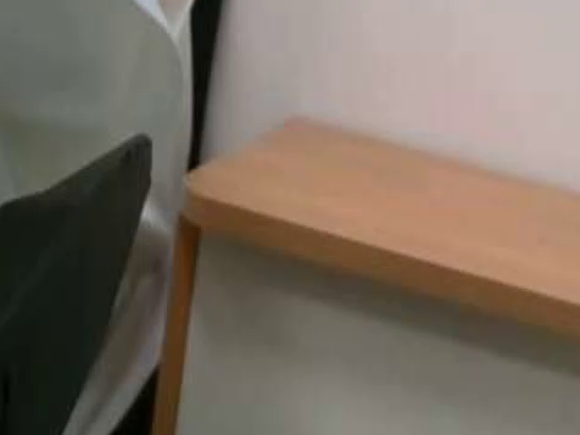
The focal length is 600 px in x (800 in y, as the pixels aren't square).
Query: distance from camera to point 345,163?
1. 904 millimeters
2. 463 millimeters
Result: 2
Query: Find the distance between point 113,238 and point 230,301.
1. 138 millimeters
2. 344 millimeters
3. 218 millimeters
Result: 3
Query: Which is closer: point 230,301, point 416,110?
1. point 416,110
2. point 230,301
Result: 2
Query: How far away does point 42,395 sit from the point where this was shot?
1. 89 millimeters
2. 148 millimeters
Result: 1
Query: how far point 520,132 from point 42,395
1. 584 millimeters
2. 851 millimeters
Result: 1
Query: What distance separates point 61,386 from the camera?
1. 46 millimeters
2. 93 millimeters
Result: 2
